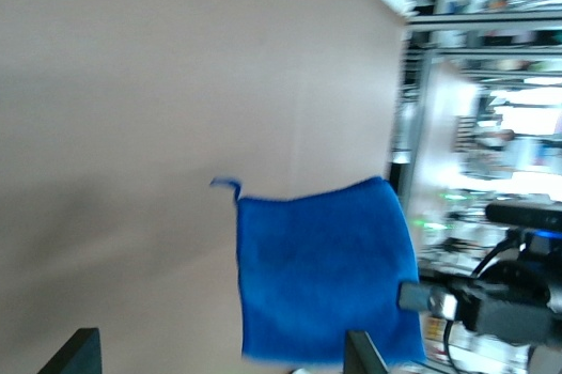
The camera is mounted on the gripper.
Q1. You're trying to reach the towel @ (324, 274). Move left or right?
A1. Right.

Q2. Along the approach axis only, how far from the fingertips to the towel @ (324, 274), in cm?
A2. 18.1 centimeters.

